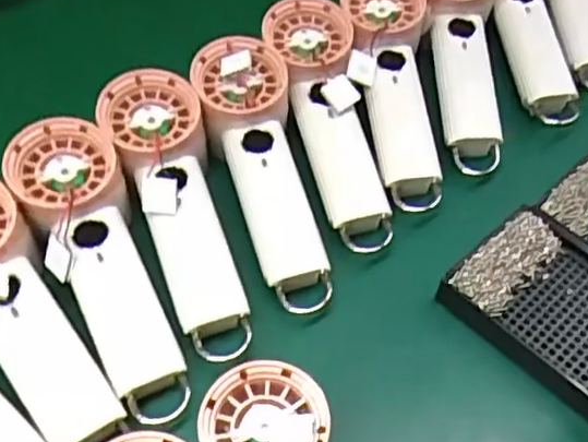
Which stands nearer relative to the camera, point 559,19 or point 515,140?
point 515,140

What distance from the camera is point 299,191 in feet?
1.527

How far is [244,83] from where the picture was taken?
488 mm

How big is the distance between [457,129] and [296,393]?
34.8 centimetres

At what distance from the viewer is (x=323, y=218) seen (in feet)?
1.526

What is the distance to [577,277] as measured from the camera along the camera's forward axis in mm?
435

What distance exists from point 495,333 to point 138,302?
214 millimetres

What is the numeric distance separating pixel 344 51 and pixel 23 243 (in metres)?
0.252

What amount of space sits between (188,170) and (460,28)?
0.251 meters

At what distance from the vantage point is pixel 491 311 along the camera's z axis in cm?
41.9

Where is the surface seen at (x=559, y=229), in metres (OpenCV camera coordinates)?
(0.177, 0.005, 0.456)

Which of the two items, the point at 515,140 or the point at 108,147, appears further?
the point at 515,140

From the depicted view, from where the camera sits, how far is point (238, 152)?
1.554ft

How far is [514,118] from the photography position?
0.544 m

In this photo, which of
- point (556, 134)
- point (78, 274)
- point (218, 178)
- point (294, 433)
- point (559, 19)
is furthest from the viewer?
point (559, 19)

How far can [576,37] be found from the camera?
0.608 m

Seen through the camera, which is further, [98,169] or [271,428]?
[98,169]

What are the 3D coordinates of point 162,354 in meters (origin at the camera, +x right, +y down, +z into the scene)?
(-0.075, 0.077, 0.403)

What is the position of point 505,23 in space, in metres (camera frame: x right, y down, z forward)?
(0.179, -0.165, 0.598)

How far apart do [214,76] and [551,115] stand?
257mm

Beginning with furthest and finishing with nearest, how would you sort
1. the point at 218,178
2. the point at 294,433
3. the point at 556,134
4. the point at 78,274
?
the point at 556,134
the point at 218,178
the point at 78,274
the point at 294,433

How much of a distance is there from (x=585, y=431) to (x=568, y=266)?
0.351ft

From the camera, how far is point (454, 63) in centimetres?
55.8
